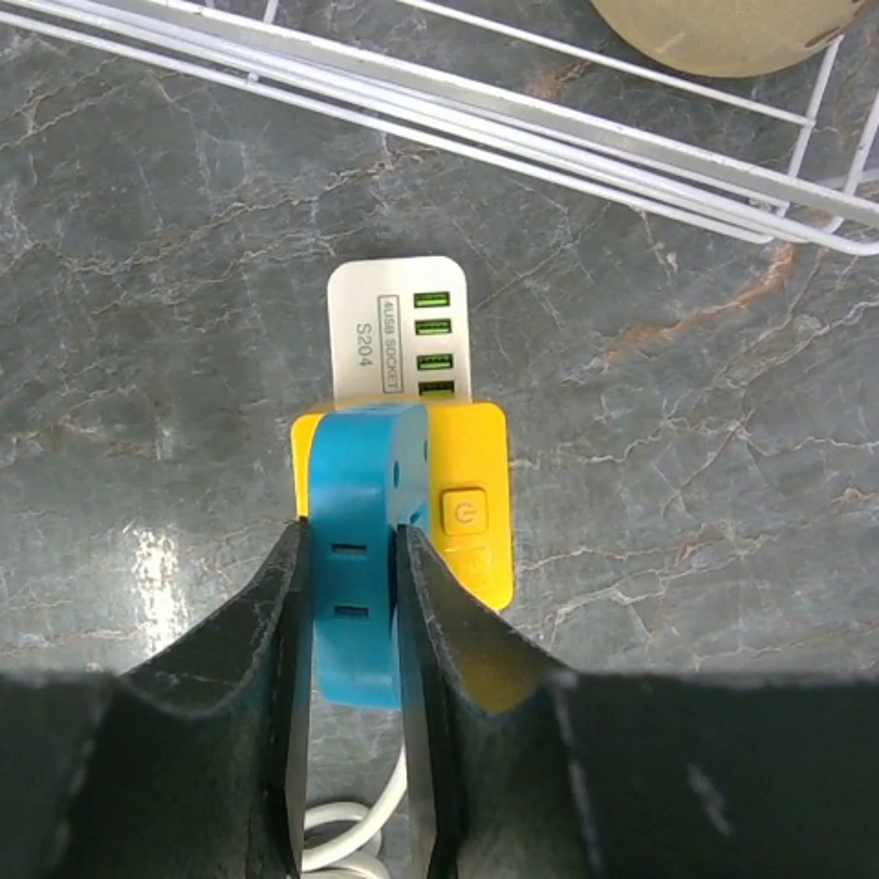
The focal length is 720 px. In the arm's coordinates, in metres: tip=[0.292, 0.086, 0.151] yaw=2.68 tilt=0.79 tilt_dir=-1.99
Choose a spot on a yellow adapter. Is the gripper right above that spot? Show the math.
Yellow adapter: at (466, 522)
Spot straight below the gripper: (357, 541)
Error right in the picture ≈ 0.028 m
Error up in the picture ≈ -0.007 m (measured parallel to the ground, though from here the point appears above the landing spot)
Picture right, in the arm's axes = (cos(yaw), sin(yaw)) = (cos(2.68), sin(2.68)) = (-0.895, 0.445)
Picture up, in the arm's axes = (-sin(yaw), cos(yaw)) = (-0.445, -0.895)
Move = error right × picture right + error up × picture up = 0.028 × (-0.895, 0.445) + (-0.007) × (-0.445, -0.895) = (-0.022, 0.019) m
Target = tip + move = (0.292, 0.086) + (-0.022, 0.019) = (0.270, 0.105) m
Length of the move = √((-0.022)² + 0.019²) = 0.029 m
Lined up (within 0.02 m)? 0.029 ≥ 0.02, so no
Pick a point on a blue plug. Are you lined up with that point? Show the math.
Blue plug: at (363, 456)
Spot straight below the gripper: (357, 541)
Error right in the picture ≈ 0.001 m
Error up in the picture ≈ 0.017 m
Picture right, in the arm's axes = (cos(yaw), sin(yaw)) = (cos(2.68), sin(2.68)) = (-0.895, 0.445)
Picture up, in the arm's axes = (-sin(yaw), cos(yaw)) = (-0.445, -0.895)
Move = error right × picture right + error up × picture up = 0.001 × (-0.895, 0.445) + 0.017 × (-0.445, -0.895) = (-0.008, -0.015) m
Target = tip + move = (0.292, 0.086) + (-0.008, -0.015) = (0.284, 0.071) m
Length of the move = √((-0.008)² + (-0.015)²) = 0.017 m
Lined up (within 0.02 m)? 0.017 < 0.02, so yes
